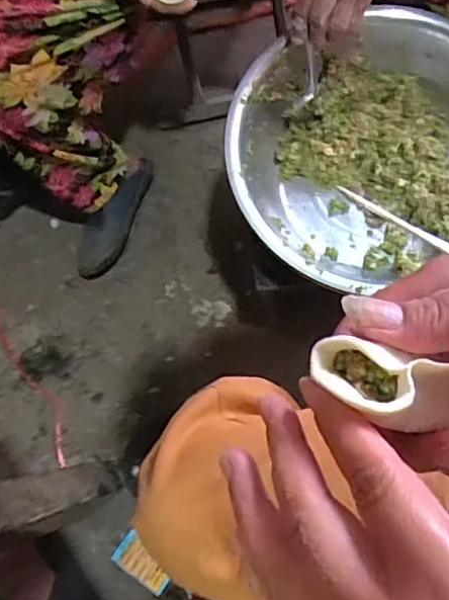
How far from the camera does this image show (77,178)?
855mm

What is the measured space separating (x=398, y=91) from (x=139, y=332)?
1.787 feet

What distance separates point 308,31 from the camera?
0.588m

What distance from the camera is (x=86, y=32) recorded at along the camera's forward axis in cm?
64.6

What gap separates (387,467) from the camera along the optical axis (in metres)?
0.174

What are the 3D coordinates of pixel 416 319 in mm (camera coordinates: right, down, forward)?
(68, 7, 197)

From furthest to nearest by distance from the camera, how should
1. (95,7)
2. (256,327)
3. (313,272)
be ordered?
(256,327), (95,7), (313,272)

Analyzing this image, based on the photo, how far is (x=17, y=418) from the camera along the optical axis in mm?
965

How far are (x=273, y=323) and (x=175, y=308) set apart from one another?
16.6cm

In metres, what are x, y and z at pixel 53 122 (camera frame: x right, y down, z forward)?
(-0.211, -0.220, 0.716)

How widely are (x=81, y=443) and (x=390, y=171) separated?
2.057ft

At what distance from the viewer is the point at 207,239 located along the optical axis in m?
0.963

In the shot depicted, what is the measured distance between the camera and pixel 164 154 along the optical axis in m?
1.005

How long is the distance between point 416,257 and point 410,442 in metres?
0.461

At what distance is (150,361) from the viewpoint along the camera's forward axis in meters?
0.944

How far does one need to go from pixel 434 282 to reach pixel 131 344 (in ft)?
2.572

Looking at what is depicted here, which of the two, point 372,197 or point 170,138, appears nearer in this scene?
point 372,197

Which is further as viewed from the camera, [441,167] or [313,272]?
[441,167]

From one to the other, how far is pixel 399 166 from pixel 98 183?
1.556 feet

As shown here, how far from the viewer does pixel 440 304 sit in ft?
0.640

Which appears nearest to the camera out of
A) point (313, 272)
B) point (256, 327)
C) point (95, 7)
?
point (313, 272)

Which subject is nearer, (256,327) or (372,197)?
(372,197)

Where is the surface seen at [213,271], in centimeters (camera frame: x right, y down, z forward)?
(-1.7, -4.8, 95.8)
